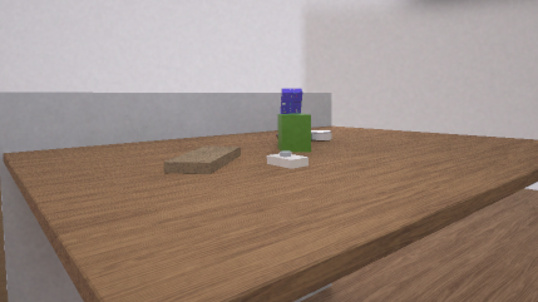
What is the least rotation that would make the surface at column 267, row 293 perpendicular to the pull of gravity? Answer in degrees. 90
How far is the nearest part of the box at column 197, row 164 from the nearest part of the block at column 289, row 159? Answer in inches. 3.8
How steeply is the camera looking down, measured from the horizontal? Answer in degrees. 8
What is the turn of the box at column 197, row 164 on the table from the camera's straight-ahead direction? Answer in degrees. 10
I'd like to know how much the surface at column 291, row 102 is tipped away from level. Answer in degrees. 60
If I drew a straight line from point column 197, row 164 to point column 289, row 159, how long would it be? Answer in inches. 8.1
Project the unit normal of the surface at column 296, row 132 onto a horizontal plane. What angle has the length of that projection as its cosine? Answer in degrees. 0
